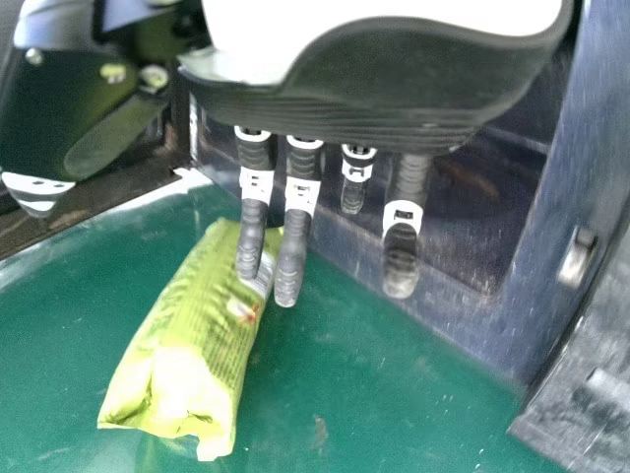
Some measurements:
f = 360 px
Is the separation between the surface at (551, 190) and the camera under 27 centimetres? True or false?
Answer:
true
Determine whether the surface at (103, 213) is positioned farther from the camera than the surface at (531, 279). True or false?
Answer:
true
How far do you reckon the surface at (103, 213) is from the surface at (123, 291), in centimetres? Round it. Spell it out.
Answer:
ten centimetres
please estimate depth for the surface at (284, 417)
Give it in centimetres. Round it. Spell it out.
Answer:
fifteen centimetres
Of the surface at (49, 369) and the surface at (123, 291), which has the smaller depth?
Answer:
the surface at (49, 369)
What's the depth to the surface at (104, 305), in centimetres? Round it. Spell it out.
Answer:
twenty centimetres
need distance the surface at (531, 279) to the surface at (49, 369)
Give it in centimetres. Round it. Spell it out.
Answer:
twenty-five centimetres
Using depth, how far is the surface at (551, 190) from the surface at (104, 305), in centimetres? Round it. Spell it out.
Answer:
twenty-five centimetres
